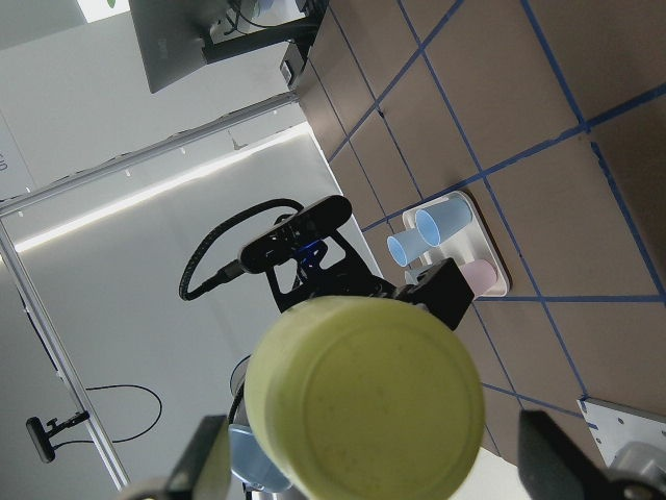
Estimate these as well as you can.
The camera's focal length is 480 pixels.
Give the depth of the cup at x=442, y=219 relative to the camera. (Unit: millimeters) 888 millimeters
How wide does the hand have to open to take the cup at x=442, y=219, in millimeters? 64 millimeters
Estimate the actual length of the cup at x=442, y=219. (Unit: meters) 0.11 meters
